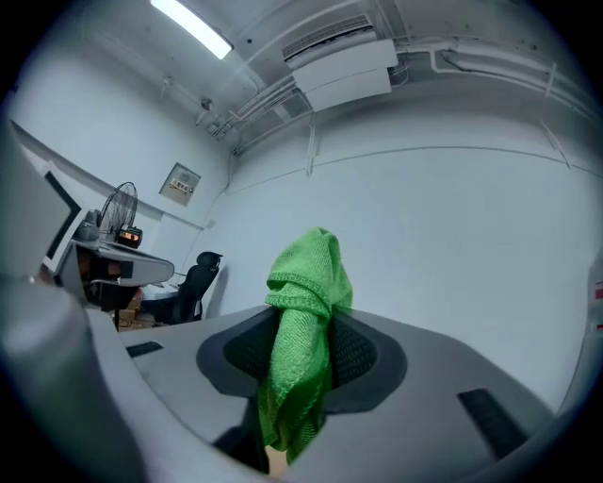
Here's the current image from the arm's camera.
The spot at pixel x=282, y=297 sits 9 centimeters from the camera.
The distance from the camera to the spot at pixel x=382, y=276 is 68 centimeters.
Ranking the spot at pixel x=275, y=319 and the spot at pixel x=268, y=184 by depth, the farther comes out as the spot at pixel x=268, y=184.
